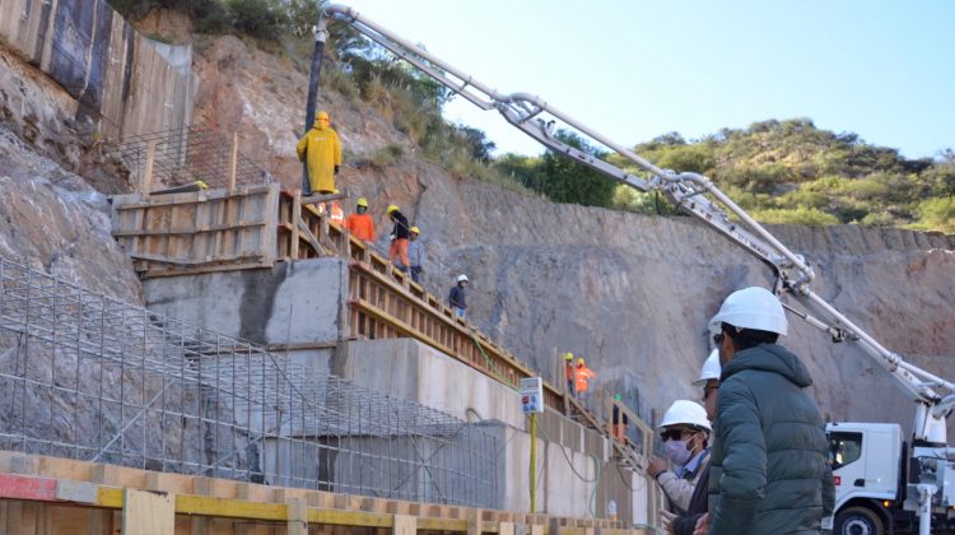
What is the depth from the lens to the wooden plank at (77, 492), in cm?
504.3
